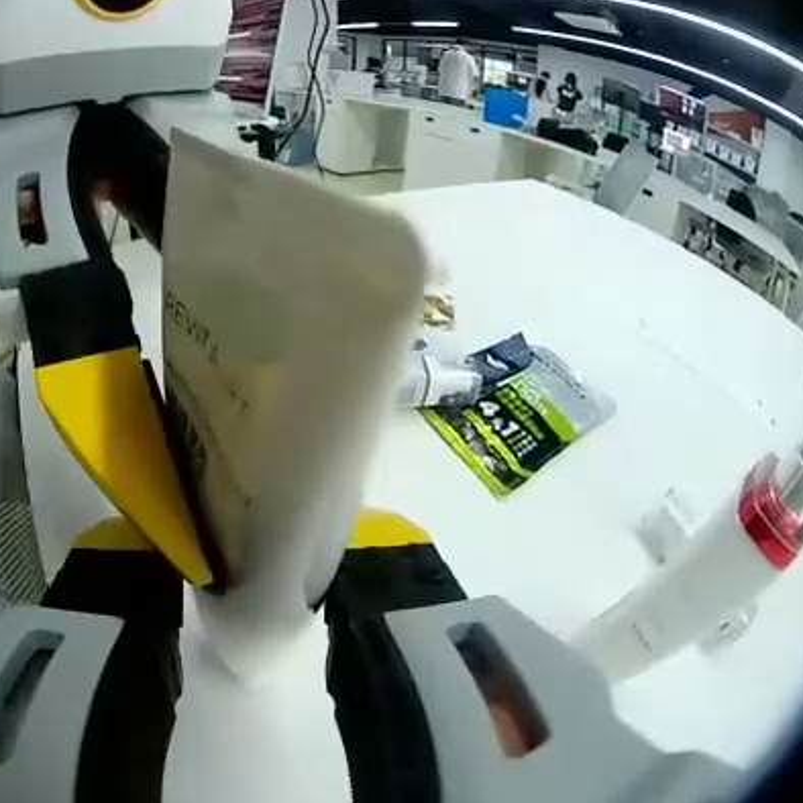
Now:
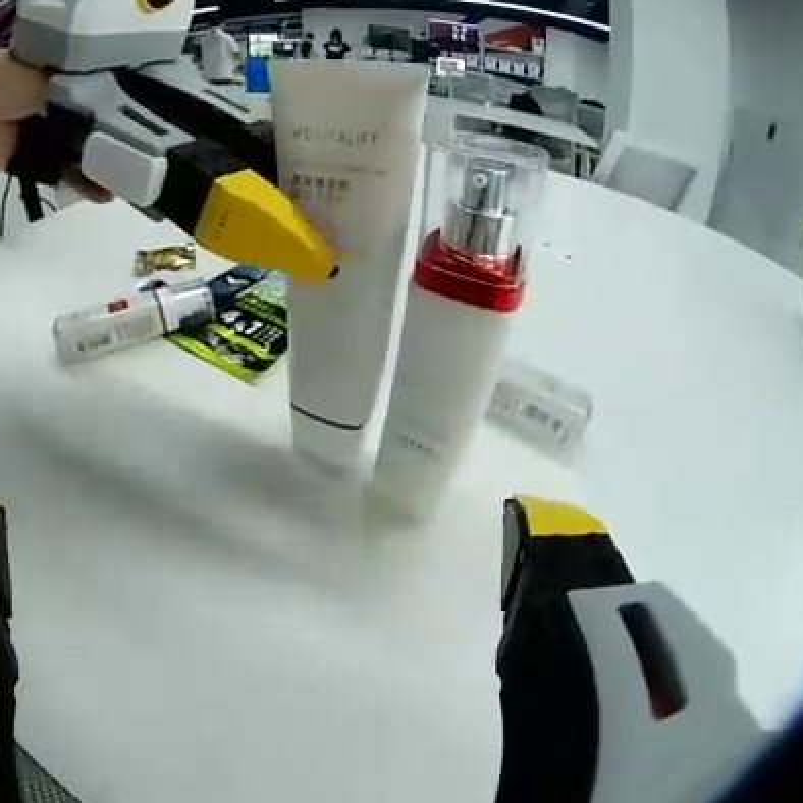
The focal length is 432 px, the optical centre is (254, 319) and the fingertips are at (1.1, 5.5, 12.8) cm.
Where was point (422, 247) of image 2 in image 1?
[755, 481]
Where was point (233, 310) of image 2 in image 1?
[492, 401]
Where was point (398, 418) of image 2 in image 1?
[644, 611]
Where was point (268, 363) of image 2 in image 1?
[519, 480]
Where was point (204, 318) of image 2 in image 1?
[463, 402]
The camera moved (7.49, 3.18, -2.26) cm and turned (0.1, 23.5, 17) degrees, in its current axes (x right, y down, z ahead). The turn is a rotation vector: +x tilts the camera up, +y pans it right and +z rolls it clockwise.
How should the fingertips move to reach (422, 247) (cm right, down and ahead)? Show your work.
Same point in image 1: (755, 481)
Lens distortion: large, but it has little effect on this depth
Without the rotation = (755, 481) rotated by (-0.1, -23.5, -17) degrees = (480, 347)
Parallax in y = 347 - 247 = 100 px
Pixels from centre = 347 - 319 = 28 px
Depth = (focal length * move down - pixels from centre * move ahead) / parallax = (432 * 3.18 - 28 * (-2.26)) / 100 = (1373.76 - (-63.28)) / 100 = 1437.04 / 100 = 14.4 cm
Right of the camera ≈ 5.9 cm
Down from the camera ≈ -2.6 cm
From the fingertips = (right, down, depth) - fingertips = (5.9, -2.6, 14.4) - (1.1, 5.5, 12.8) = (4.8, -8.1, 1.6) cm
Would closing now pinch that exact spot? no
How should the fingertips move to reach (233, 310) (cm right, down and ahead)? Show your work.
Same point in image 1: (492, 401)
Lens distortion: too large to triangulate
Depth by eye ≈ 34.0 cm
Right of the camera = (x - centre x) * depth / focal length = (233 - 254) * 34.0 / 432 = -1.7 cm
Down from the camera = (y - centre y) * depth / focal length = (310 - 319) * 34.0 / 432 = -0.7 cm
From the fingertips = (right, down, depth) - fingertips = (-1.7, -0.7, 34.0) - (1.1, 5.5, 12.8) = (-2.8, -6.2, 21.2) cm
Would closing now pinch that exact spot? no
